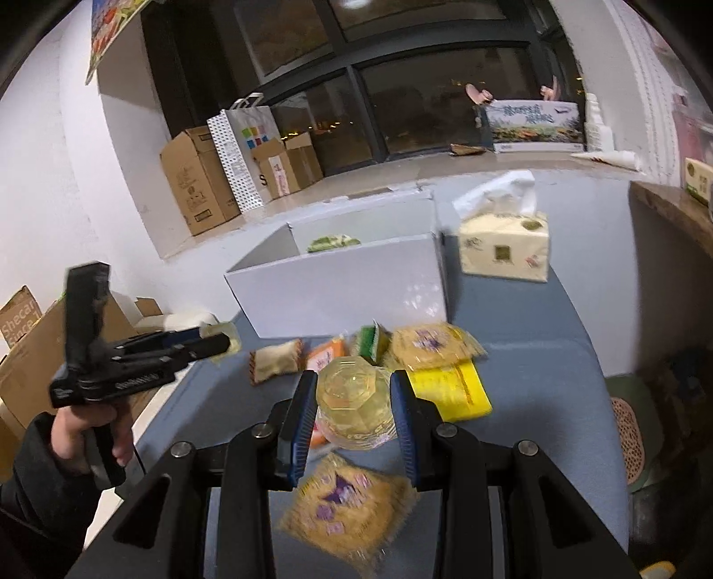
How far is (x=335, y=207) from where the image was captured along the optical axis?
536 millimetres

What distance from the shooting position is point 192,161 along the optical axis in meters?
0.746

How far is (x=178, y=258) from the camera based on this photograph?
79.4 centimetres

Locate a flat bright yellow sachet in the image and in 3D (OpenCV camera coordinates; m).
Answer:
(450,390), at (0.090, 0.075, 0.230)

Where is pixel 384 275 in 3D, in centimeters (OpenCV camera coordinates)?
(3.6, -3.4, 29.1)

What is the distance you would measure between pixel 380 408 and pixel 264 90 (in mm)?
1259

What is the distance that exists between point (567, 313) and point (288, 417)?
1.103 ft

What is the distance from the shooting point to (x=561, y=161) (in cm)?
40.8

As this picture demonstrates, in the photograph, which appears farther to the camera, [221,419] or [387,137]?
[387,137]

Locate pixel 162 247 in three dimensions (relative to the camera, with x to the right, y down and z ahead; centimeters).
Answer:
(-71.6, -22.8, 84.2)

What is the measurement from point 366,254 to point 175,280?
0.904 meters

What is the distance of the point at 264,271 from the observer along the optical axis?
333 millimetres

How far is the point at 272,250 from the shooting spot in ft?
1.537

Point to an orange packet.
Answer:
(327,354)

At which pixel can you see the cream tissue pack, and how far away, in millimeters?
(503, 247), 325 millimeters

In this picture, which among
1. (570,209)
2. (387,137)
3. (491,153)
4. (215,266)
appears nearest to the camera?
(570,209)

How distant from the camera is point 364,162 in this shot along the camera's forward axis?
3.197 ft

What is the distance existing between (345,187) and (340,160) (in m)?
0.487

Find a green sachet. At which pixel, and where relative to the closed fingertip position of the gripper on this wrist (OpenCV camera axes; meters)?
(372, 341), offset (0.020, -0.002, 0.154)

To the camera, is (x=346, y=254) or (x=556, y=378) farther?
(x=346, y=254)

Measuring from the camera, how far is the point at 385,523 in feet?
0.474
